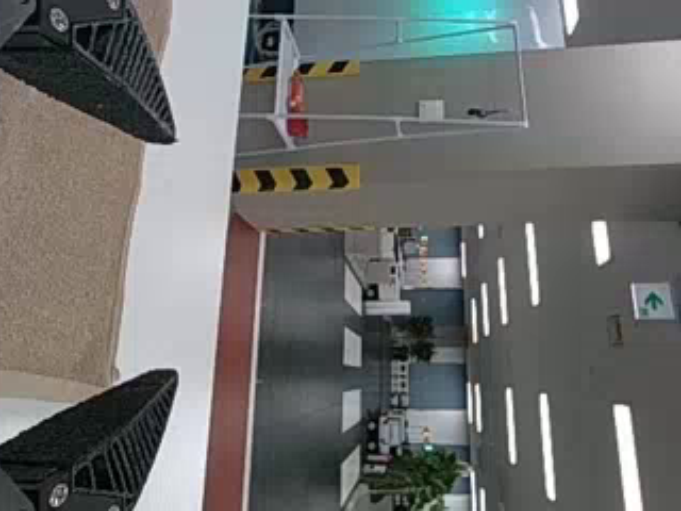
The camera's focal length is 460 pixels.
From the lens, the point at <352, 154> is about 2.337 m away.
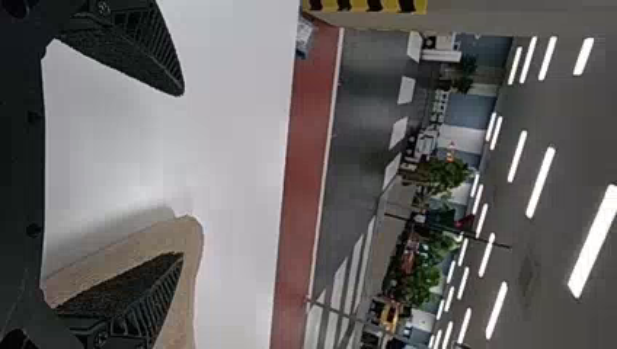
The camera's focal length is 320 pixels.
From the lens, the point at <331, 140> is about 3.252 m away.
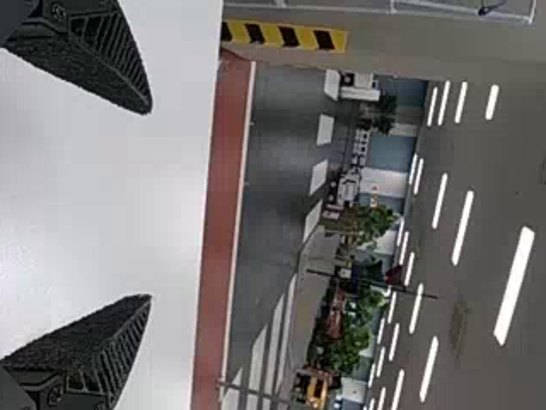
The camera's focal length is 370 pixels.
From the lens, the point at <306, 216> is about 6.684 m away.
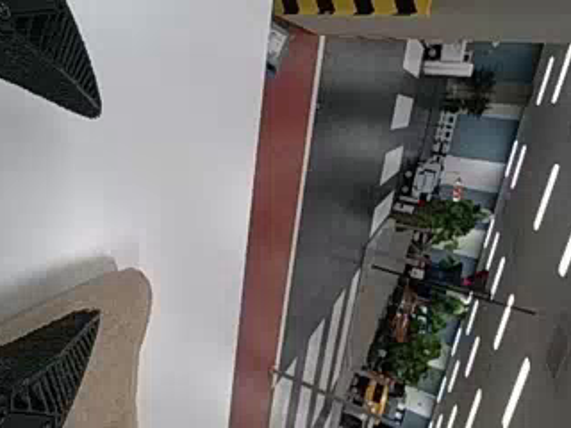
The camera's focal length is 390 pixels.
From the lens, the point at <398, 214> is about 8.467 m away.
